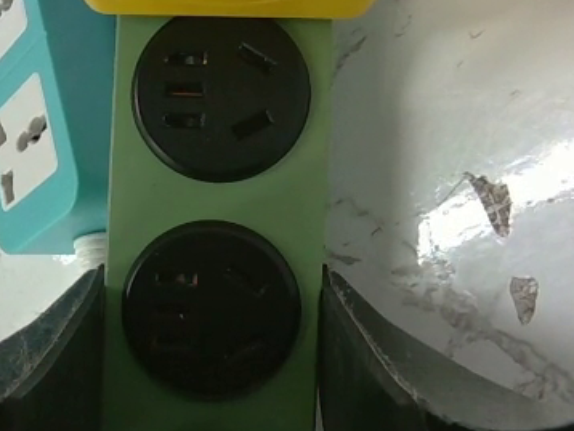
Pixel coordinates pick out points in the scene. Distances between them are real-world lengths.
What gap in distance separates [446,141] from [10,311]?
0.187m

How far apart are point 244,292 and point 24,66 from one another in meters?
0.112

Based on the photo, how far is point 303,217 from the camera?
5.15 inches

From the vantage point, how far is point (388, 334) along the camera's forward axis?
0.346 feet

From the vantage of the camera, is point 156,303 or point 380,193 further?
point 380,193

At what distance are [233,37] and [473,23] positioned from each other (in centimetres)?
5.1

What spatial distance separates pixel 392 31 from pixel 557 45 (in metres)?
0.036

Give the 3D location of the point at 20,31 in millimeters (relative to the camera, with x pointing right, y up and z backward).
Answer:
(-84, 58, -187)

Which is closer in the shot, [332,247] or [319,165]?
[319,165]

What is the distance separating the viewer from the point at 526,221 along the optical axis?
0.128 meters

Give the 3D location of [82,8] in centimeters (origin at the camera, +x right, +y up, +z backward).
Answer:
(-6.6, 6.7, -19.4)

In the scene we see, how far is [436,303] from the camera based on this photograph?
0.455 ft

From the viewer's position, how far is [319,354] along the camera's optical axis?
12.9cm

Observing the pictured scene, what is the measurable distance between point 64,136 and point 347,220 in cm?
8.2

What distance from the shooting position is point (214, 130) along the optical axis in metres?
0.127

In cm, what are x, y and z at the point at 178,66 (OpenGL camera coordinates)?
(-2.2, 3.1, -12.7)

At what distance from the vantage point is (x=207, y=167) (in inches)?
4.98

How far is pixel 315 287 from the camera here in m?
0.131

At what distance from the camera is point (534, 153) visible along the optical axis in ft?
0.419

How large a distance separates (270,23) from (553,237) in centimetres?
7.0
